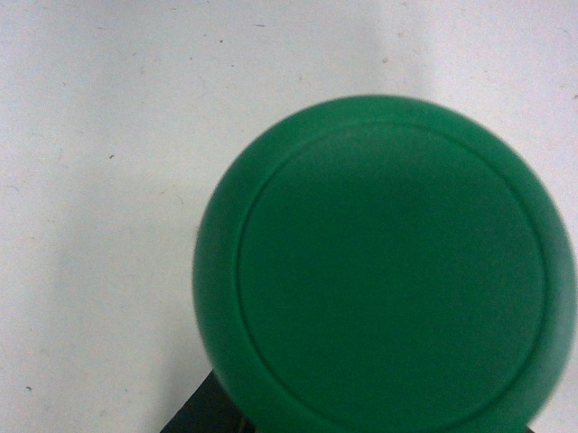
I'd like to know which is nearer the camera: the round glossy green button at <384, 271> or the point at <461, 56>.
The round glossy green button at <384, 271>.

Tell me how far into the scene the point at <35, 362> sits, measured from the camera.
~4.5 inches.

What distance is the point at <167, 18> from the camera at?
~5.7 inches.

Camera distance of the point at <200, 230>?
~2.9 inches.

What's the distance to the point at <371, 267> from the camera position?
~2.4 inches.

